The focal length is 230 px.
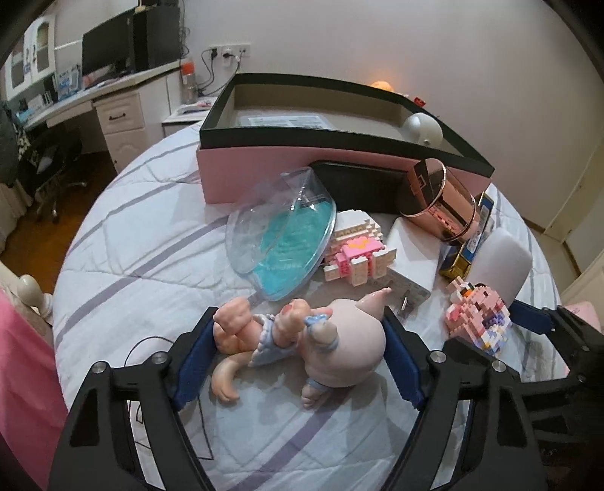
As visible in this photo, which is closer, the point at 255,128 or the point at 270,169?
the point at 255,128

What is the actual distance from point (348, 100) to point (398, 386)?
1.244 feet

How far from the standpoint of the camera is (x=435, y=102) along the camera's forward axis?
3.417ft

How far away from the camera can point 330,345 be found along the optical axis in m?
0.08

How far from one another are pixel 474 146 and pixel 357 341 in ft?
6.07

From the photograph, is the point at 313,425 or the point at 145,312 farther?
the point at 145,312

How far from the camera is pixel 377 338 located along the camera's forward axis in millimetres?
85

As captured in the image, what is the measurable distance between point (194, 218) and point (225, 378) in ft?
0.35

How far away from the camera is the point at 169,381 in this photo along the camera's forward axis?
0.06 meters

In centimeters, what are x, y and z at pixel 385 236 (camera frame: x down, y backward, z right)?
(-0.9, -16.4, 6.6)

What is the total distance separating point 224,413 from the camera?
81 millimetres

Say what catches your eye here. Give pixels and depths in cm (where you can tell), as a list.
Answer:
- clear blue-tinted dish (281,234)
- pink brick house (357,249): 11.7 cm
- desk (113,98)

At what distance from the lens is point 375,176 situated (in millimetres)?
151

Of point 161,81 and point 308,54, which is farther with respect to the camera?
point 308,54

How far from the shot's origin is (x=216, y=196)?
0.526 feet

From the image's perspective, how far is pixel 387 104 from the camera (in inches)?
12.54

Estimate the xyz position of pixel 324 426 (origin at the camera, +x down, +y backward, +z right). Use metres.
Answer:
(0.080, -0.082, 0.013)

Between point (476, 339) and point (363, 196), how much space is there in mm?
126
